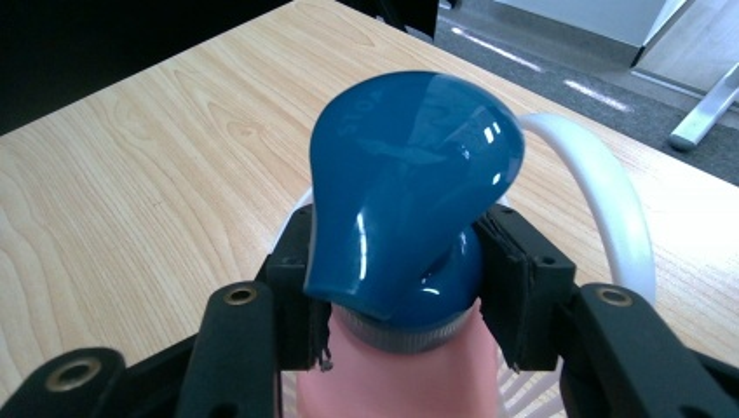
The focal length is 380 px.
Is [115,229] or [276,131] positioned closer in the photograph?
[115,229]

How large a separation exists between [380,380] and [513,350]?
29 millimetres

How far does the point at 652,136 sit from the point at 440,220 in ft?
4.268

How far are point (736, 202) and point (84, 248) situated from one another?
1.438ft

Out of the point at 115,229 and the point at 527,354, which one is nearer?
the point at 527,354

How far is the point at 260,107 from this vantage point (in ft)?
1.110

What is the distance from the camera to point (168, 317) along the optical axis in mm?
224

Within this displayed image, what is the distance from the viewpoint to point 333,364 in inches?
3.44

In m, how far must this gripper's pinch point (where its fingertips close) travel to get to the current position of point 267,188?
0.188

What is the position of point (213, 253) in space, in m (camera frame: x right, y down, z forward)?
(-0.102, 0.029, 0.249)

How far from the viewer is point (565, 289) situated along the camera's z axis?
7.4cm

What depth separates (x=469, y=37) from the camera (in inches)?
57.36

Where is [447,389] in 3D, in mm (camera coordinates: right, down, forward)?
(18, 41, 86)

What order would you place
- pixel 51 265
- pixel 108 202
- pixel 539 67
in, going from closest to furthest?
1. pixel 51 265
2. pixel 108 202
3. pixel 539 67

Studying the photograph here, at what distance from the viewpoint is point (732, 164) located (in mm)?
988

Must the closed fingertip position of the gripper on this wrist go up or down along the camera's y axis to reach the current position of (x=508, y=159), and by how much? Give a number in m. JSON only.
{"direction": "up", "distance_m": 0.017}

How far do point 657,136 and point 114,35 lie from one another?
5.036 feet

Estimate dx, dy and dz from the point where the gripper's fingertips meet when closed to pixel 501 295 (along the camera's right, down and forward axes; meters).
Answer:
(0.020, 0.010, -0.030)

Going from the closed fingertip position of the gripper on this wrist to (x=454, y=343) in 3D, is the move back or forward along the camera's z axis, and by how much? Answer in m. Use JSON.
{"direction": "back", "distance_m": 0.027}

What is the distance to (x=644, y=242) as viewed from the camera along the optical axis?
0.072 m

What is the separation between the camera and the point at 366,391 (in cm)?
8.6

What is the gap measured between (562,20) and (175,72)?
4.706ft

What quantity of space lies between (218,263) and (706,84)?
1.546 meters

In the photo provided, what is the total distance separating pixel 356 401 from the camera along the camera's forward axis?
8.7 centimetres

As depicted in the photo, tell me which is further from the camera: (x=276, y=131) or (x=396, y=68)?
(x=396, y=68)

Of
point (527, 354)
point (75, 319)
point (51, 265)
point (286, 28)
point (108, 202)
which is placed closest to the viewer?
point (527, 354)

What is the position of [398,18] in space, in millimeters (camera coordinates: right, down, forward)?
(104, -658, 1293)
